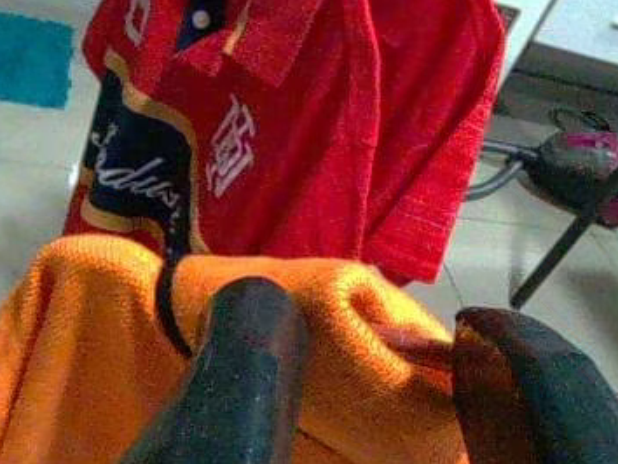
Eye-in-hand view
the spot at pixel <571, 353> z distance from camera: 8.1 cm.
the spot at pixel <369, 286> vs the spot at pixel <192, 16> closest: The spot at pixel <369, 286>.
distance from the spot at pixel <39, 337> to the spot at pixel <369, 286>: 8.4 cm.
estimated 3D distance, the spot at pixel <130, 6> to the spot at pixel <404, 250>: 29.7 cm.
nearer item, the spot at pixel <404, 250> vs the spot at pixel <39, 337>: The spot at pixel <39, 337>.
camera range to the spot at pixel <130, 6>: 57.8 cm.
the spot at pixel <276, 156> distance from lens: 51.6 cm.
